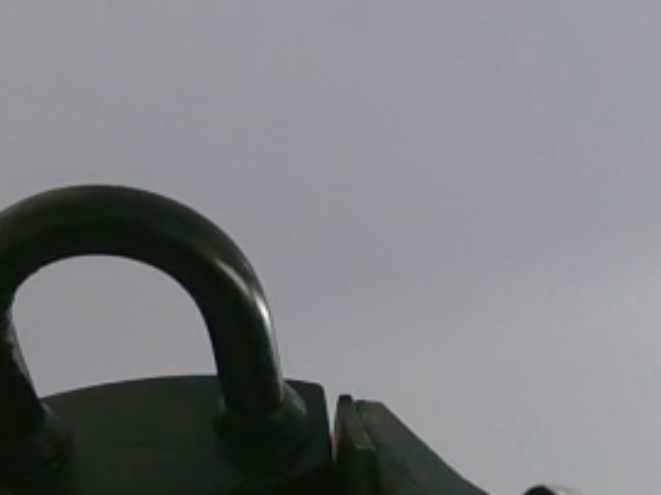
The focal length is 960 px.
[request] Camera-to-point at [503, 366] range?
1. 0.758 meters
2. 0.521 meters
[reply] 1
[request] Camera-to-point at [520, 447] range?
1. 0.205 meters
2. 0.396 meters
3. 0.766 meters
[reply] 3
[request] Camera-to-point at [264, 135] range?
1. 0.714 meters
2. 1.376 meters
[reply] 1
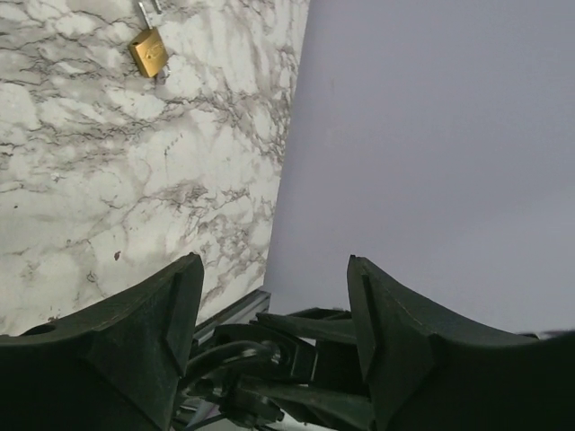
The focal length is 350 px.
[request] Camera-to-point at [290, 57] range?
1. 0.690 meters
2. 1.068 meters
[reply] 1
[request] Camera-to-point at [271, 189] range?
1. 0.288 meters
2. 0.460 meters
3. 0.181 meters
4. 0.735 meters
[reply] 4
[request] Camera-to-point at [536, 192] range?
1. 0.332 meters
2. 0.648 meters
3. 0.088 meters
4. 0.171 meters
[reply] 2
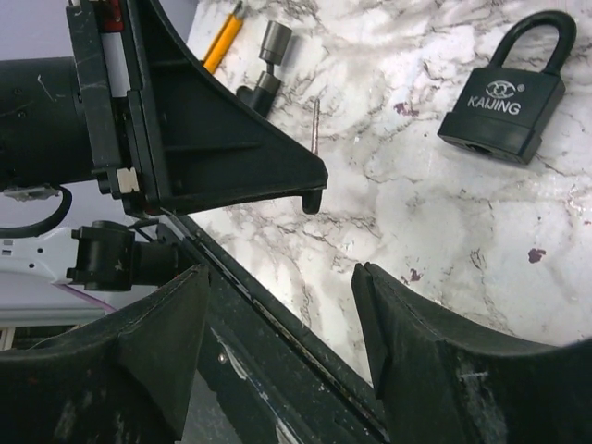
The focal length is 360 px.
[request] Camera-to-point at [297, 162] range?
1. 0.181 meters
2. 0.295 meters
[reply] 1
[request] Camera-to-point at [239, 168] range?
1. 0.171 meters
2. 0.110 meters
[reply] 1
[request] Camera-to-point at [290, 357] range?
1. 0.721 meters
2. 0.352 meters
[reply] 2
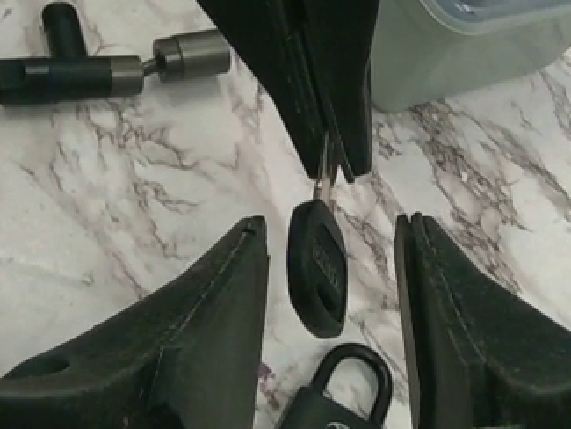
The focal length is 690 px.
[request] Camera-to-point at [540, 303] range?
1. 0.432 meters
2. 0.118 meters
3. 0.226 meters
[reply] 1
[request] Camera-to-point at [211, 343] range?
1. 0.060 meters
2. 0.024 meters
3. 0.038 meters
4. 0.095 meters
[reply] 4
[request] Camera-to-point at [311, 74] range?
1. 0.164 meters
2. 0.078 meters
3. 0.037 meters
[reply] 1
